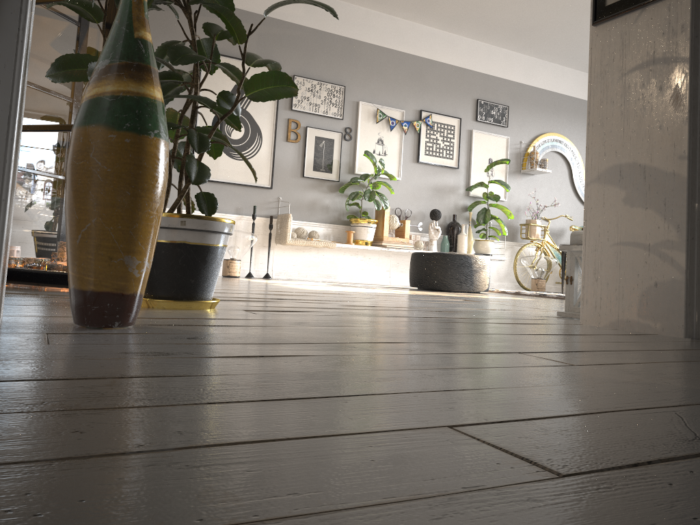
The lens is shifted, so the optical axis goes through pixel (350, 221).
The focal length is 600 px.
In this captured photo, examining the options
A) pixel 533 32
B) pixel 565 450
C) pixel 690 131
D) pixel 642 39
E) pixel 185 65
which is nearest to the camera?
pixel 565 450

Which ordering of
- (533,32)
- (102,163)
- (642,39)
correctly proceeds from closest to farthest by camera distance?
1. (102,163)
2. (642,39)
3. (533,32)

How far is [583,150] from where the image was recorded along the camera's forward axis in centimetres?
817

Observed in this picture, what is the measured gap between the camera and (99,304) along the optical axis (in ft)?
4.17

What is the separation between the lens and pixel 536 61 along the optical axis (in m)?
7.81

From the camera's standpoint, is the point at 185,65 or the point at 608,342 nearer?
the point at 608,342

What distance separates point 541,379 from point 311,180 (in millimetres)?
5328

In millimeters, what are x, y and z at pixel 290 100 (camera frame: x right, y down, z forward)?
(-603, -1227, 6166)

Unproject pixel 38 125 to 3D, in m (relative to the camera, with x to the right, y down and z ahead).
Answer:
(-1.29, -0.40, 2.51)

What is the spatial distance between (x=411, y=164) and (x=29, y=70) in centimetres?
474

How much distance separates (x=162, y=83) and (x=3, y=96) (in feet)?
3.35

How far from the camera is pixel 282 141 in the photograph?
6.11 meters

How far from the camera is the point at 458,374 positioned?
0.99 m

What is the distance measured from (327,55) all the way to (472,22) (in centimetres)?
175

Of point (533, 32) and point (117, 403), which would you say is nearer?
point (117, 403)

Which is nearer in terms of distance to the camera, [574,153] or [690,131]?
[690,131]

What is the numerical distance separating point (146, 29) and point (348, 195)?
509 cm

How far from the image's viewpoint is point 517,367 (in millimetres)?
1115

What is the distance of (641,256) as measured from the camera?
83.9 inches

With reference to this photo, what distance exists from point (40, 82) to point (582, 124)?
7.22m

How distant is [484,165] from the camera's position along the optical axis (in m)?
7.31

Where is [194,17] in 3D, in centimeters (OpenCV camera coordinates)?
(-54, -71, 211)

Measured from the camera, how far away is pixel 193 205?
7.01ft
